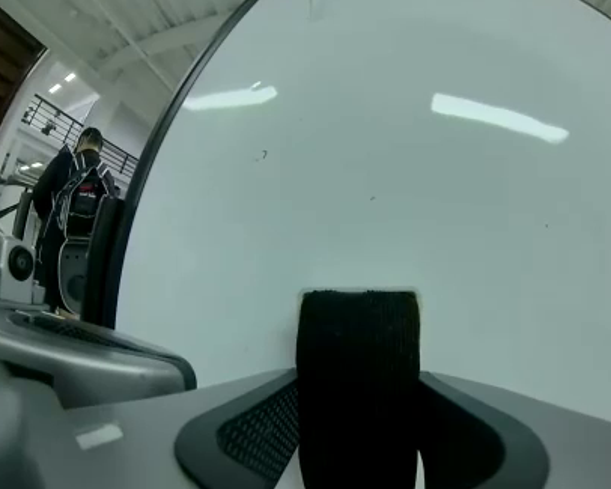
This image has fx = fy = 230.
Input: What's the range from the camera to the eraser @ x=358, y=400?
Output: Approximately 75 mm.
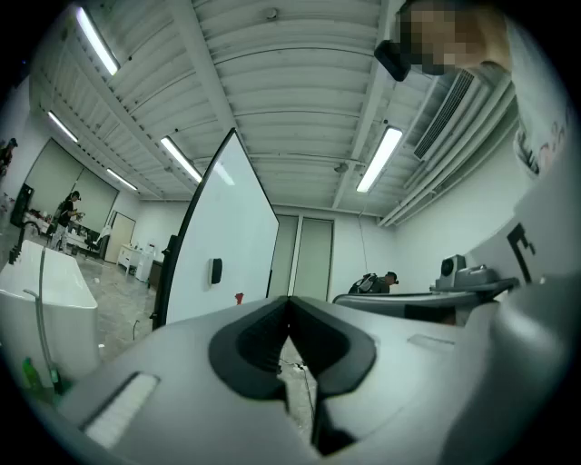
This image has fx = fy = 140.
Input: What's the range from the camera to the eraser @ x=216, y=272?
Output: Approximately 474 mm.
